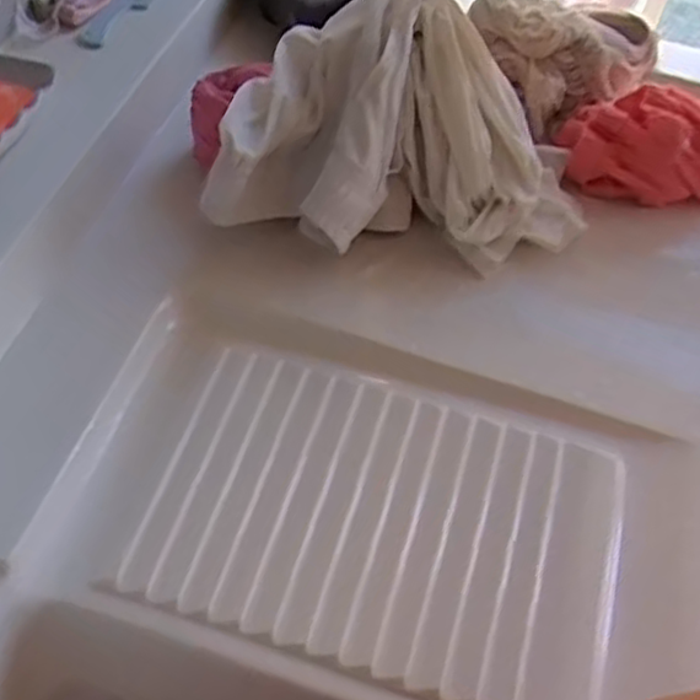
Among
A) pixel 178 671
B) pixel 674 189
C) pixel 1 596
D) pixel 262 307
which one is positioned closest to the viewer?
pixel 1 596

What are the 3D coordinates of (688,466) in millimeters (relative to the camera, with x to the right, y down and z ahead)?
(228, 79, 585)

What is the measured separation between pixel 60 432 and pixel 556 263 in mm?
417

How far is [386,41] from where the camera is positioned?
0.59 metres

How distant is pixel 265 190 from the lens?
2.041ft

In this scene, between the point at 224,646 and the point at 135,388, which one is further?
the point at 135,388

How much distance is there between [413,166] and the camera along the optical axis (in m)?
0.64

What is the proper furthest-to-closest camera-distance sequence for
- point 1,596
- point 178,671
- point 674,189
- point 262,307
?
point 674,189 → point 262,307 → point 178,671 → point 1,596

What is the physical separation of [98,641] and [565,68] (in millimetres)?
590

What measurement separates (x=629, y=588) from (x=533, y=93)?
414 millimetres

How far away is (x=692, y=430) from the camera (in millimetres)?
591

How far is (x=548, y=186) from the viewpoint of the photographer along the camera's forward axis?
0.70 metres

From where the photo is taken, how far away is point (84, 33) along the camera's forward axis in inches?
28.73

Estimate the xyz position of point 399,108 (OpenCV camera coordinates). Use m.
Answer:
(0.035, -0.175, 0.611)

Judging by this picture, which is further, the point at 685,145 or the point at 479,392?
the point at 685,145

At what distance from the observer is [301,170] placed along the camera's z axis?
24.90 inches

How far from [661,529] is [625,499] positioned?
0.03m

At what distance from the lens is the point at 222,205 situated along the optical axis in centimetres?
60.2

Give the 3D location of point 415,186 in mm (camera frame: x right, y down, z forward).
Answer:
(51, -128, 658)

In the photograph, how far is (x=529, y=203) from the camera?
0.64m

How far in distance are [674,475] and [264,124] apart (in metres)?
0.37

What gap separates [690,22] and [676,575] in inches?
28.48
